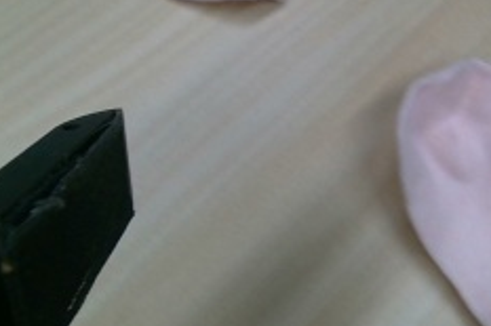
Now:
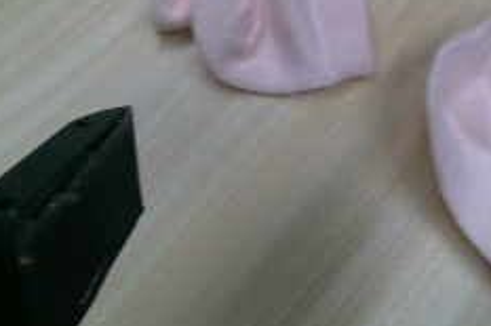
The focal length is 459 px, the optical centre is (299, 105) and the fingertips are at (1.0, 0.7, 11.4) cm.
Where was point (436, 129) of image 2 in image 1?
[406, 155]
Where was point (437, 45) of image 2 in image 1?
[410, 81]
